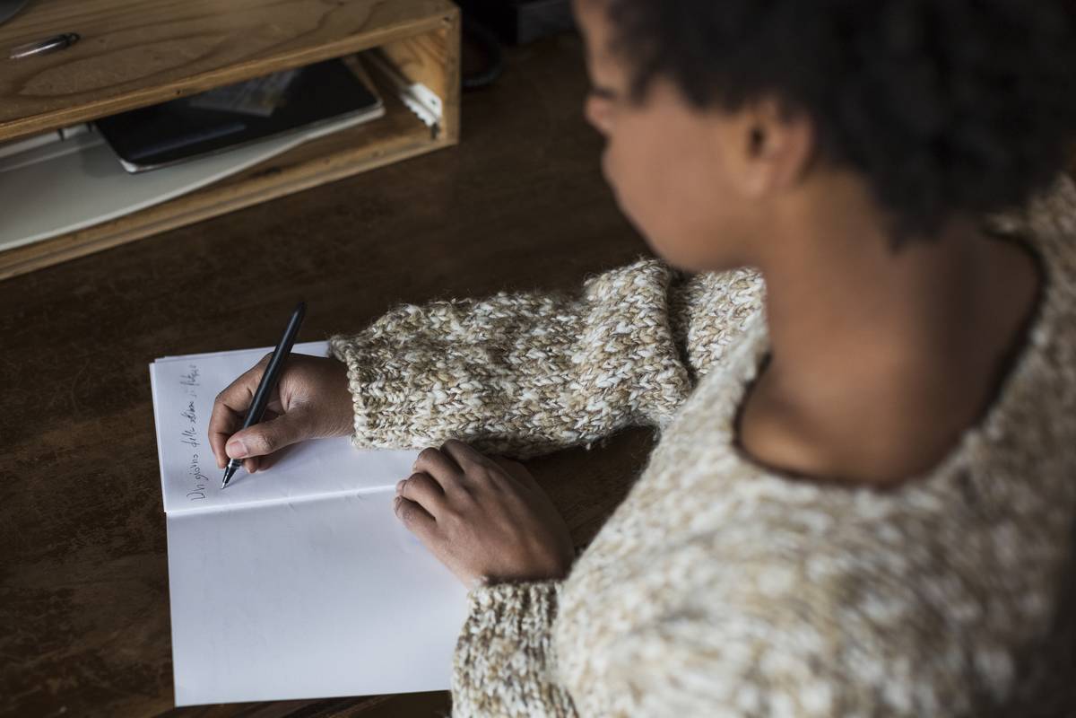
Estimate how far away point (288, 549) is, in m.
0.698
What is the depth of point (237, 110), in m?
1.002
